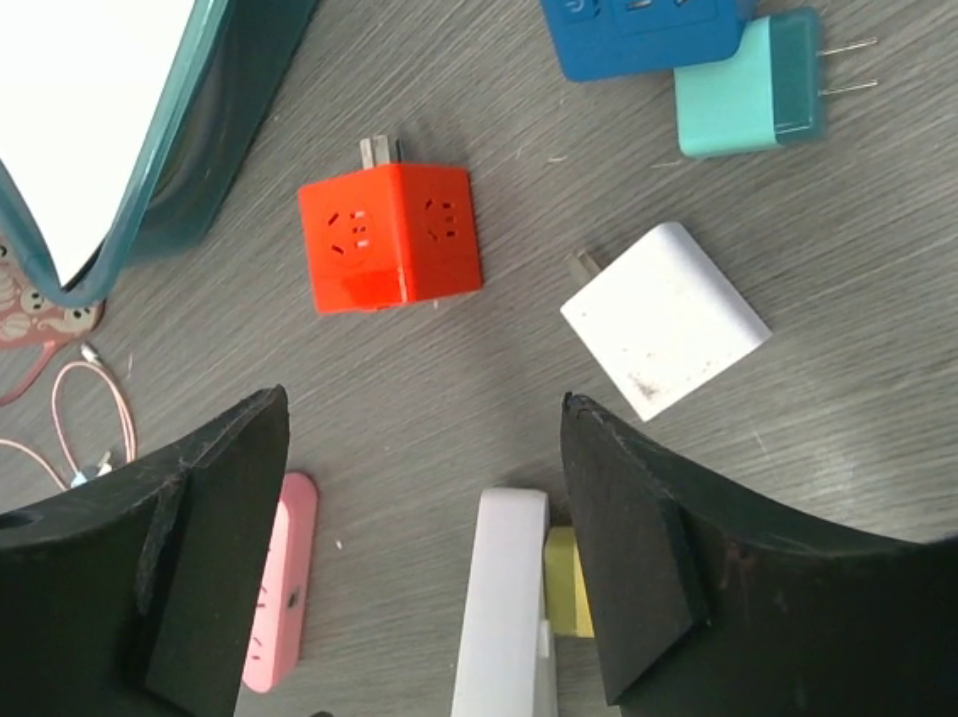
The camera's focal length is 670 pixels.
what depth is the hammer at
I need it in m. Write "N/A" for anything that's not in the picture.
N/A
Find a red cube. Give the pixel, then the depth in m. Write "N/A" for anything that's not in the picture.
(391, 234), 0.275 m
